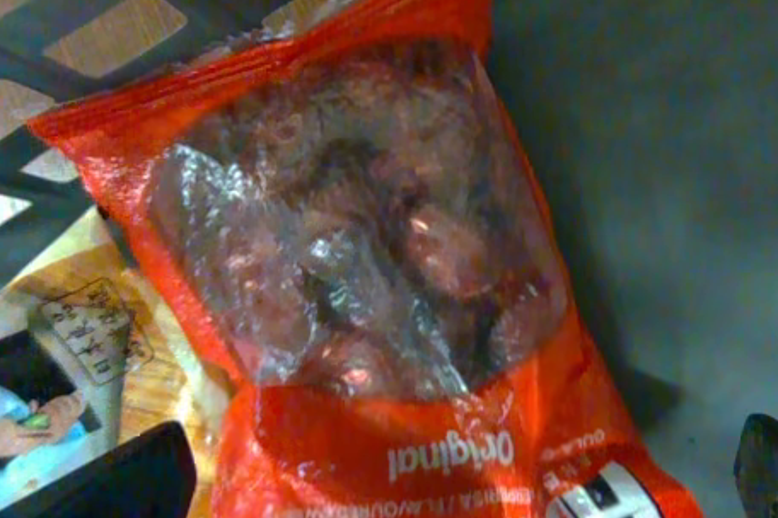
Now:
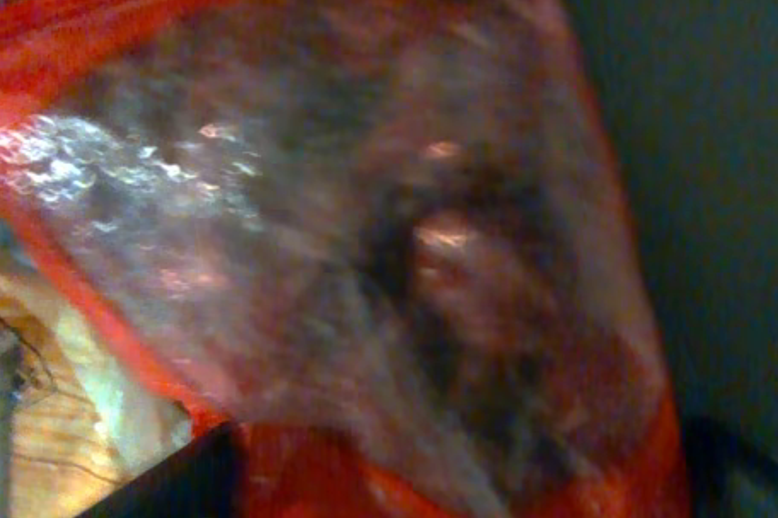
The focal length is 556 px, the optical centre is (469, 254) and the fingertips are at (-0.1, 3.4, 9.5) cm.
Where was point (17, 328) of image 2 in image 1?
[132, 309]
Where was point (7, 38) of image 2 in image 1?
[139, 105]
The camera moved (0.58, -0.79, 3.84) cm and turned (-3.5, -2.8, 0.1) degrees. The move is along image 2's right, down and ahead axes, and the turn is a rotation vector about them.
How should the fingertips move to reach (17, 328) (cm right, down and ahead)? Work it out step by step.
Match in image 1: (132, 309)
Lens distortion: small
With the camera's turn undone = (132, 309) rotated by (3.5, 2.8, -0.1) degrees = (169, 274)
Parallax in x = 169 - 17 = 152 px
Pixels from centre = 169 - 469 = -300 px
Depth = (focal length * move right - pixels from centre * move ahead) / parallax = (556 * 0.58 - (-300) * 3.84) / 152 = (322.48 - (-1152)) / 152 = 1474.48 / 152 = 9.7 cm
Right of the camera = (x - centre x) * depth / focal length = (17 - 469) * 9.7 / 556 = -7.9 cm
Down from the camera = (y - centre y) * depth / focal length = (328 - 254) * 9.7 / 556 = 1.3 cm
From the fingertips = (right, down, depth) - fingertips = (-7.9, 1.3, 9.7) - (-0.1, 3.4, 9.5) = (-7.8, -2.1, 0.2) cm
If I closed now, would that point be between the fingertips? no
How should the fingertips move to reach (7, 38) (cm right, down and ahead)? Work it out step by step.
Match in image 1: (139, 105)
Lens distortion: small
With the camera's turn undone = (139, 105) rotated by (3.5, 2.8, -0.1) degrees = (169, 73)
Parallax in x = 169 - 7 = 162 px
Pixels from centre = 169 - 469 = -300 px
Depth = (focal length * move right - pixels from centre * move ahead) / parallax = (556 * 0.58 - (-300) * 3.84) / 162 = (322.48 - (-1152)) / 162 = 1474.48 / 162 = 9.1 cm
Right of the camera = (x - centre x) * depth / focal length = (7 - 469) * 9.1 / 556 = -7.6 cm
Down from the camera = (y - centre y) * depth / focal length = (38 - 254) * 9.1 / 556 = -3.5 cm
From the fingertips = (right, down, depth) - fingertips = (-7.6, -3.5, 9.1) - (-0.1, 3.4, 9.5) = (-7.5, -6.9, -0.4) cm
If I closed now, would that point be between the fingertips? no
